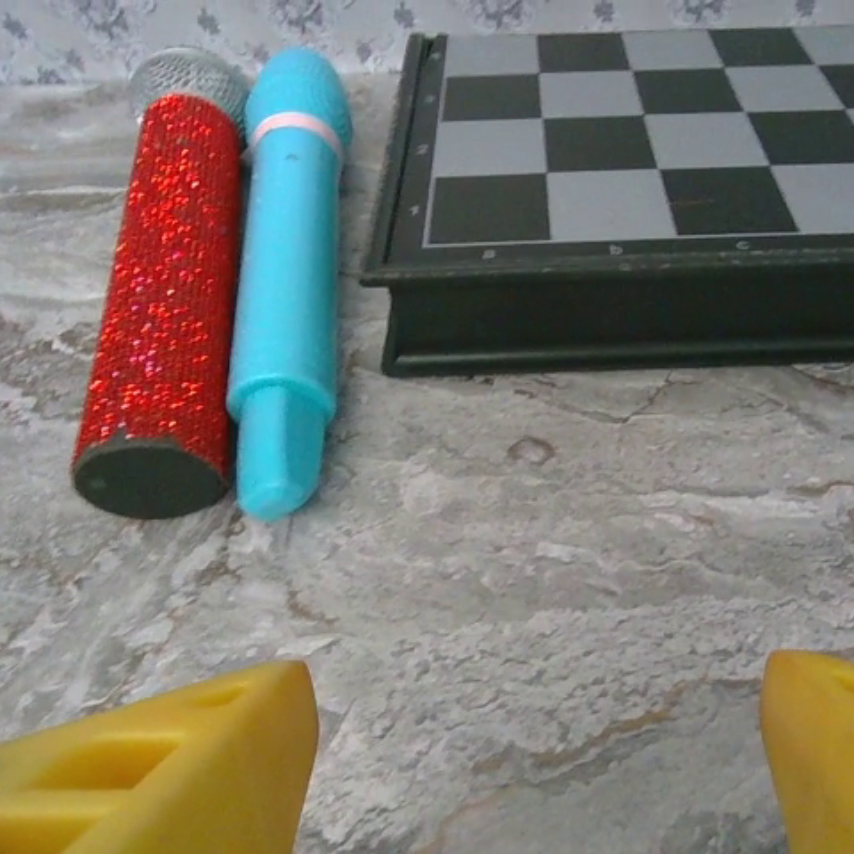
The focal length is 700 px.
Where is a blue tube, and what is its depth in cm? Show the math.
Location: (285, 338)
Endpoints: (241, 282), (337, 287)
Span in pixels = sqrt((337 - 241)**2 + (287 - 282)**2) = 96 px
Real span ~ 3.1 cm
Depth = focal length * real span / span in pixels = 700 * 3.1 / 96 = 22.6 cm
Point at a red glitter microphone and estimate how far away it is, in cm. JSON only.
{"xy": [155, 436], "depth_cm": 18.3}
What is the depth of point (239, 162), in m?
0.285
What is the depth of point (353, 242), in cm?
28.8
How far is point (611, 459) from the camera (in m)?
0.218
